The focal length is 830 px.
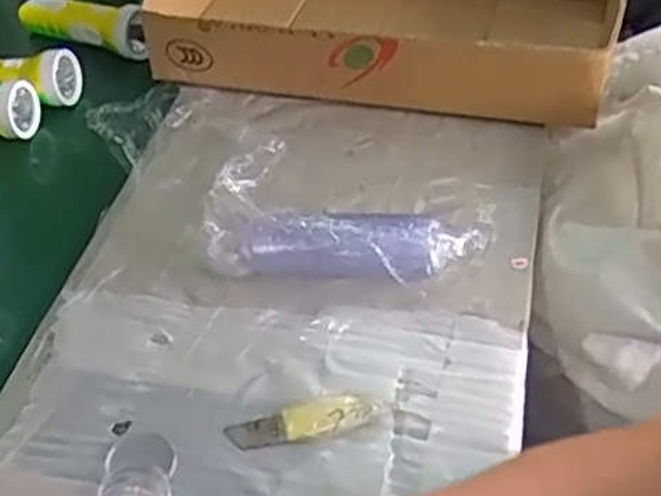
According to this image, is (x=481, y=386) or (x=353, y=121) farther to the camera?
(x=353, y=121)

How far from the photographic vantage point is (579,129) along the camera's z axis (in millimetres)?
672

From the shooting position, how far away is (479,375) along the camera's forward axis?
1.743 ft

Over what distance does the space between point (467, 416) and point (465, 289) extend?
9.6cm

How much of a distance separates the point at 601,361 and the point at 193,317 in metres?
0.286

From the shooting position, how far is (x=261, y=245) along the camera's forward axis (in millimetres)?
576

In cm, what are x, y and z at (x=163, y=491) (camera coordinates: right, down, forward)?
(-9.9, 14.4, 48.2)

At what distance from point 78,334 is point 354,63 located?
29.7cm

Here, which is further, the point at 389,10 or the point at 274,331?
the point at 389,10

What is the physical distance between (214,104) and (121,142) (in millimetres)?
84

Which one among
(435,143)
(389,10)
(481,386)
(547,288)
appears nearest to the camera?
(481,386)

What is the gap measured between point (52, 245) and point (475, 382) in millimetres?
340

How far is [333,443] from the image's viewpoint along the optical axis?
1.646 feet

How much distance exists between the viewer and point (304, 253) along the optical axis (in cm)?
57.4

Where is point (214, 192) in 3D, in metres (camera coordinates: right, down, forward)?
(-0.083, -0.040, 0.585)

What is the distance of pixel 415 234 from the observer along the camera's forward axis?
22.13 inches

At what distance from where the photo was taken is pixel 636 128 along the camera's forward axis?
0.667 meters

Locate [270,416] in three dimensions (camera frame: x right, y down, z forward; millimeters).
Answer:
(-38, 105, 515)

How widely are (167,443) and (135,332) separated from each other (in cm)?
9.4

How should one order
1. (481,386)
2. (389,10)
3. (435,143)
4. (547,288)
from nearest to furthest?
(481,386), (547,288), (435,143), (389,10)

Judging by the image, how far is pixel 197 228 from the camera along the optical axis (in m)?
0.608

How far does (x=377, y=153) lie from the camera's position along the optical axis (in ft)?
2.193

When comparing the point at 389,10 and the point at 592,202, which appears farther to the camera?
the point at 389,10
